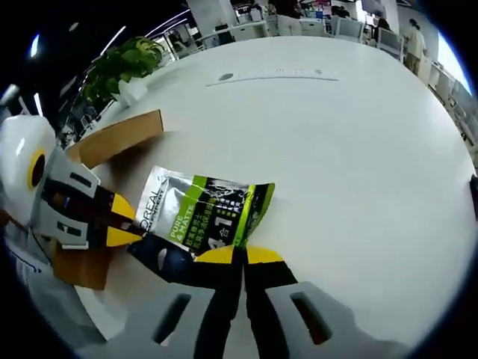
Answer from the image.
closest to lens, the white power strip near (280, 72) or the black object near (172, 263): The black object.
